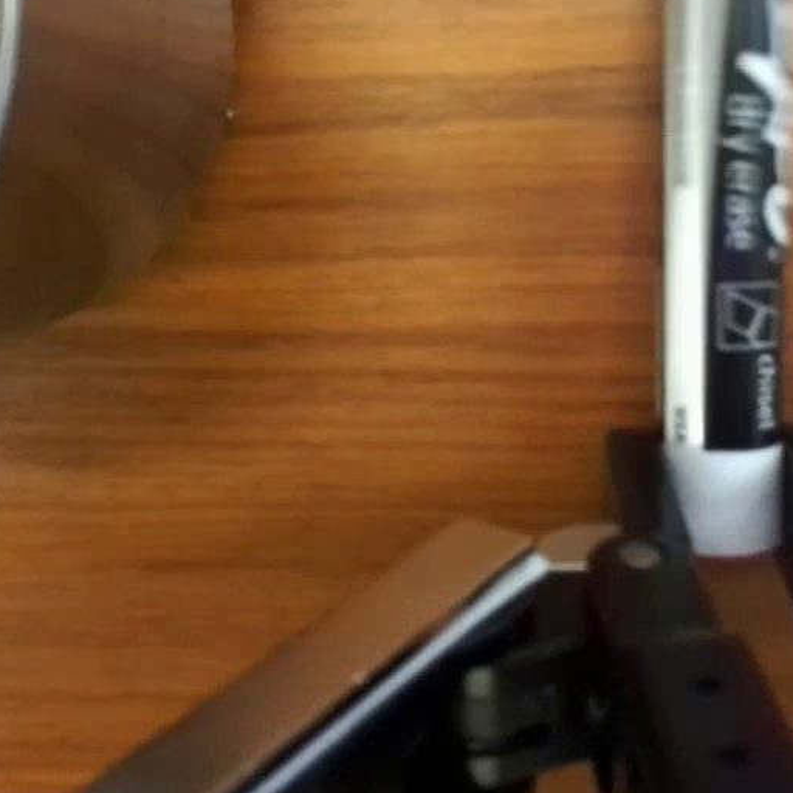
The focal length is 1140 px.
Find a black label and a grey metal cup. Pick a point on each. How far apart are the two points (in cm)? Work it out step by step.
Black label: at (750, 171), depth ≈ 15.2 cm
Grey metal cup: at (89, 78), depth ≈ 12.4 cm
Difference in the image plane ≈ 7.7 cm
Depth difference = 15.2 − 12.4 = 2.8 cm
Distance = √(difference in the image plane² + depth difference²) = √(7.7² + 2.8²) = 8.2 cm
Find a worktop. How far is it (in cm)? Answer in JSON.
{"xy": [412, 217], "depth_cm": 17.5}
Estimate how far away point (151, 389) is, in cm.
18.4
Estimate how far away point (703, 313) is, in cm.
15.6
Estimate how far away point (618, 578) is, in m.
0.122
